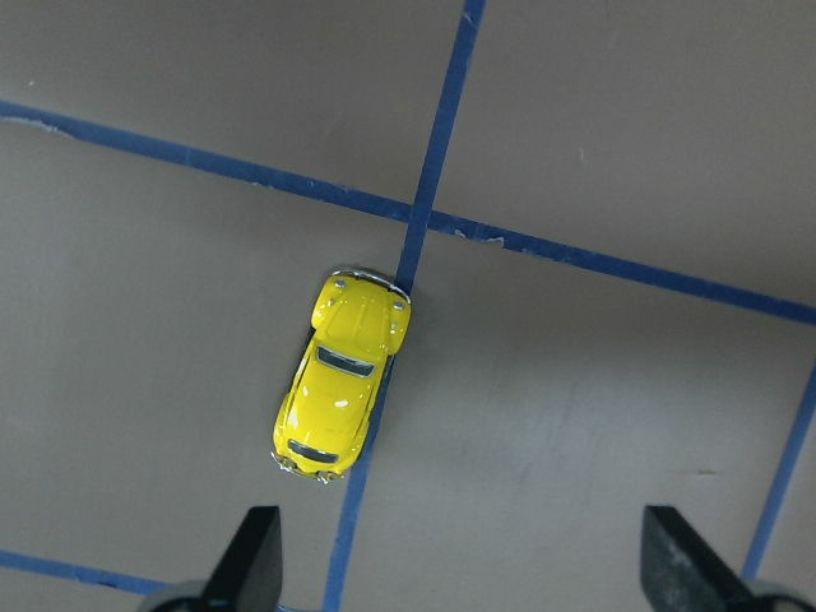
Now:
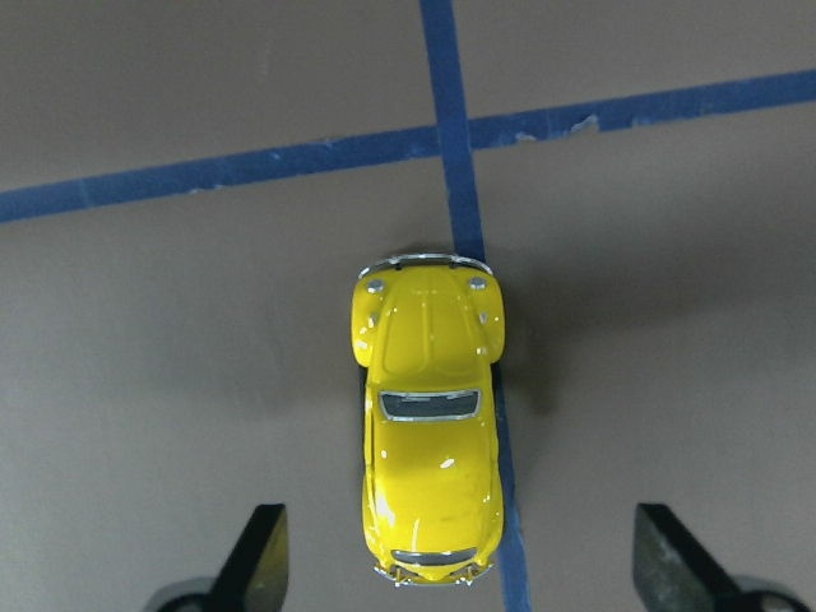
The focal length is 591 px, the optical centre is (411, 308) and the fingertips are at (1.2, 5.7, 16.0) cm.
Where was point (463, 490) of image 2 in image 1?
[344, 418]
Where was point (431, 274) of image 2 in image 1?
[375, 290]
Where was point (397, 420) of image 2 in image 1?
[322, 363]
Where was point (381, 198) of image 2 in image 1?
[363, 234]
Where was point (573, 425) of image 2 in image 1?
[423, 411]
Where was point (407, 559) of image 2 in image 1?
[296, 449]
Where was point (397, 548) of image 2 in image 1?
[293, 439]
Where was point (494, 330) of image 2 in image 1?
[396, 336]
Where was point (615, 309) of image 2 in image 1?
[472, 350]
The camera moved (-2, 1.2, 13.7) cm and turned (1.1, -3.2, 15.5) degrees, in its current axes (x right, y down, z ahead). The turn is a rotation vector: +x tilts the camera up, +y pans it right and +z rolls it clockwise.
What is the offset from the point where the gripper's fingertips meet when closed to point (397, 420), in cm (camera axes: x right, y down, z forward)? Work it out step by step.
Match in image 1: (322, 363)
Lens distortion: small
Corrected for the turn = (322, 363) rotated by (-1.1, 3.2, -15.5) degrees = (374, 391)
Parallax in y = 391 - 420 = -29 px
Pixels from centre = 391 - 308 = 83 px
Depth = (focal length × move down - pixels from centre × move ahead) / parallax = (591 × 1.2 - 83 × 13.7) / (-29) = (709.2 - 1137.1) / (-29) = -427.9 / (-29) = 14.8 cm
Right of the camera = (x - centre x) × depth / focal length = (397 - 411) × 14.8 / 591 = -0.4 cm
Down from the camera = (y - centre y) × depth / focal length = (420 - 308) × 14.8 / 591 = 2.8 cm
Offset = (right, down, depth) - fingertips = (-0.4, 2.8, 14.8) - (1.2, 5.7, 16.0) = (-1.6, -2.9, -1.2) cm
Is that point where the fingertips would close? no
